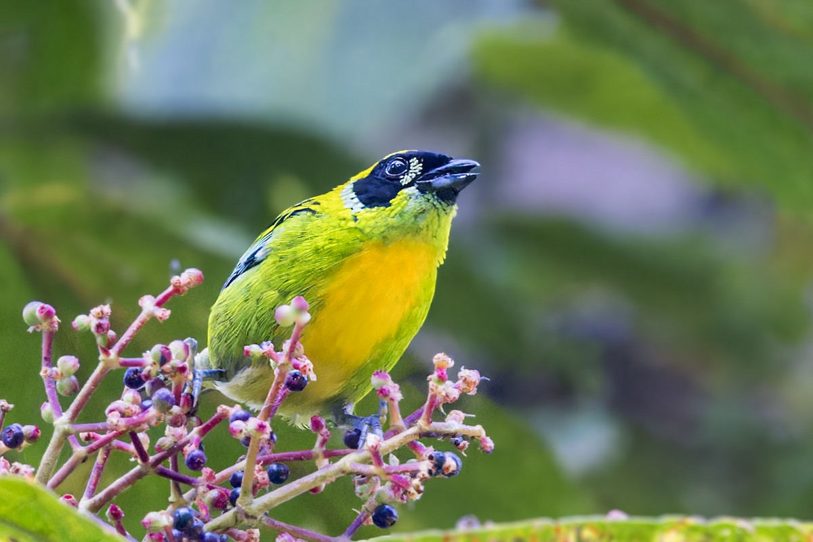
the bird at [340, 282] depth (from camera) = 16 inches
viewer distance to the spot at pixel [347, 225] = 17 inches
camera range to the spot at pixel [362, 231] = 17 inches
the spot at pixel [373, 356] distance to camera = 16 inches
